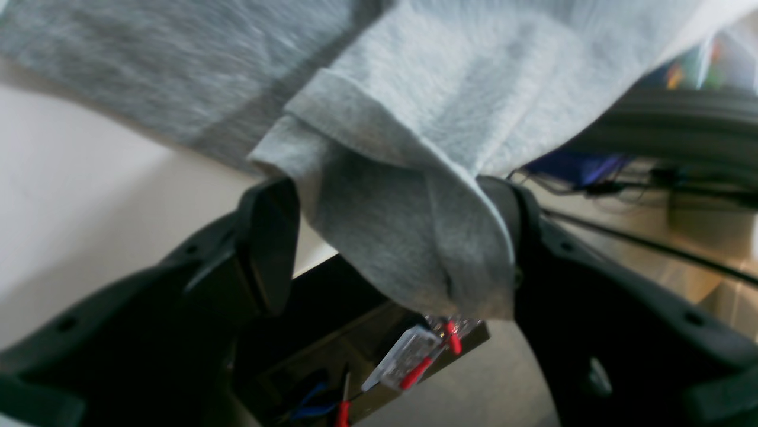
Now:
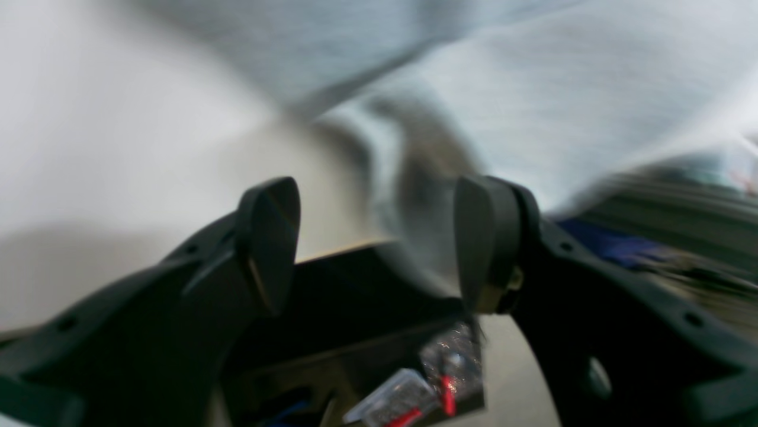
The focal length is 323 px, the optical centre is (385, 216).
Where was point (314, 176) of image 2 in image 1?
[224, 186]
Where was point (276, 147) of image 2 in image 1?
[168, 166]
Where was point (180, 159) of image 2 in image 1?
[61, 209]
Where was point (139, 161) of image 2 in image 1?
[14, 224]
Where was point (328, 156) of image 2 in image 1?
[232, 160]
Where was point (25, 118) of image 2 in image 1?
out of view
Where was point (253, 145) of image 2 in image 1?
[139, 171]
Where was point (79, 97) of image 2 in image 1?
out of view
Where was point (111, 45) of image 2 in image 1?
out of view
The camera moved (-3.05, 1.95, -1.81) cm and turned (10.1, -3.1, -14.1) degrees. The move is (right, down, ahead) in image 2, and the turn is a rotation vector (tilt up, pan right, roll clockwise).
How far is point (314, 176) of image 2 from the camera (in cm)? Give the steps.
Match in image 1: (224, 186)
Lens distortion: small
Corrected for the turn = (224, 186) rotated by (-10.1, 3.1, 14.1) degrees = (252, 208)
Parallax in x = 252 − 314 = -62 px
Pixels from centre = 252 − 385 = -133 px
Depth = (focal length × move right − pixels from centre × move ahead) / parallax = (323 × (-3.05) − (-133) × (-1.81)) / (-62) = (-985.15 − 240.73) / (-62) = -1225.88 / (-62) = 19.8 cm
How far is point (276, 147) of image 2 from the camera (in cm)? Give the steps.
Match in image 1: (168, 166)
Lens distortion: small
Corrected for the turn = (168, 166) rotated by (-10.1, 3.1, 14.1) degrees = (208, 177)
Parallax in x = 208 − 276 = -68 px
Pixels from centre = 208 − 385 = -177 px
Depth = (focal length × move right − pixels from centre × move ahead) / parallax = (323 × (-3.05) − (-177) × (-1.81)) / (-68) = (-985.15 − 320.37) / (-68) = -1305.52 / (-68) = 19.2 cm
